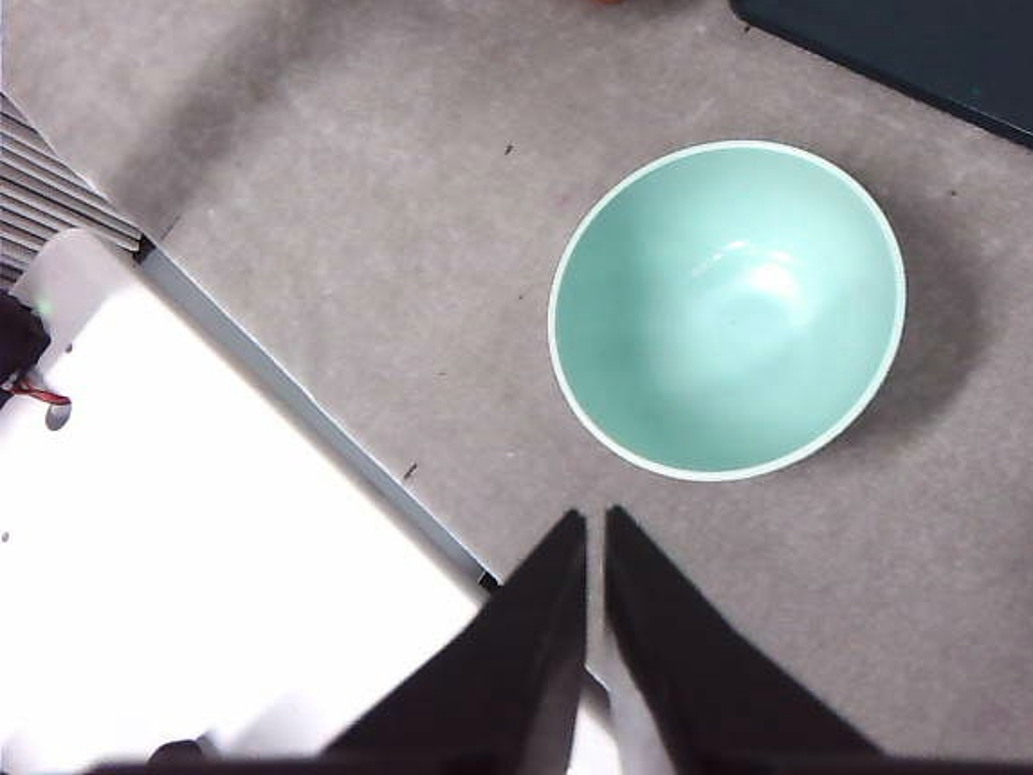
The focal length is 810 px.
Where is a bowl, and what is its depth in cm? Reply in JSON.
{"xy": [731, 310], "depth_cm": 31.7}
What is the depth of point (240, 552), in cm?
37.7
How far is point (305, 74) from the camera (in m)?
0.456
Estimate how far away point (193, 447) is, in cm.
40.6
